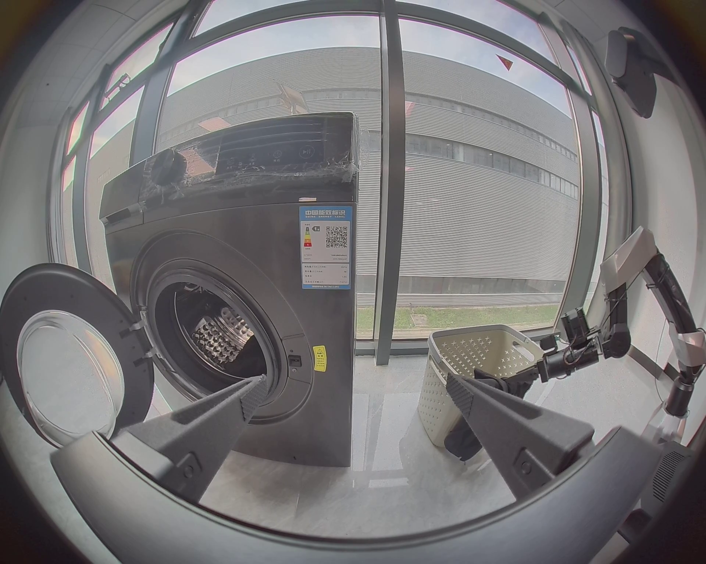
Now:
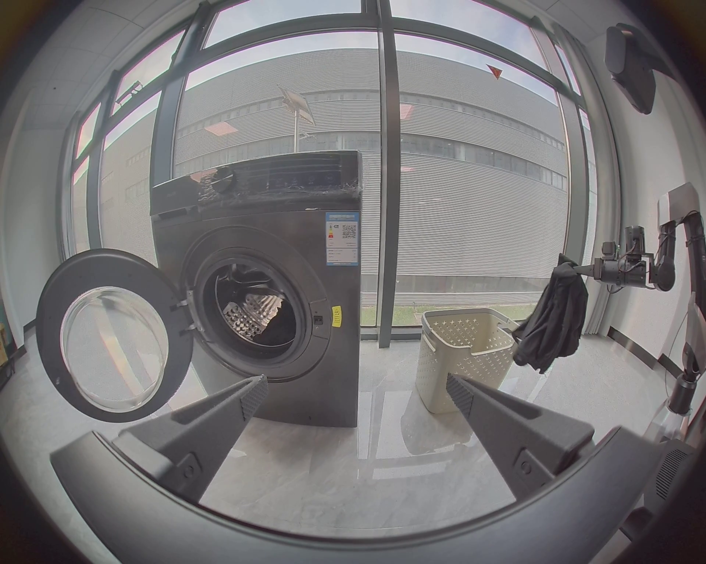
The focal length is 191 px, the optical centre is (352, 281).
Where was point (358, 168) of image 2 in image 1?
[352, 139]
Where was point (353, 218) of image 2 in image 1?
[344, 215]
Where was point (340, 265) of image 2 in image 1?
[323, 289]
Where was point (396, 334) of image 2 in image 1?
[396, 349]
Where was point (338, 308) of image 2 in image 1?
[321, 349]
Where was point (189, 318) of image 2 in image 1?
[145, 344]
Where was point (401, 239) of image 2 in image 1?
[402, 241]
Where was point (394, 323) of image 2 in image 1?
[394, 335]
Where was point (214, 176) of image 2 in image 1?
[155, 163]
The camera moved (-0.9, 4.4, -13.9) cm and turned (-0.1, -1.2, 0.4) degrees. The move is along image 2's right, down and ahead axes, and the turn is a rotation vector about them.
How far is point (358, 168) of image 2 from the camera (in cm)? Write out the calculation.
Same point in image 1: (352, 139)
Lens distortion: too large to triangulate
Depth ≈ 34.0 cm
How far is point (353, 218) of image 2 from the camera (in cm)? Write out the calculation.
Same point in image 1: (344, 215)
Lens distortion: small
Without the rotation = (344, 215) rotated by (0.1, 1.2, -0.4) degrees = (348, 215)
Shift in x = 348 - 353 = -5 px, too small to triangulate
Depth ≈ 37.3 cm
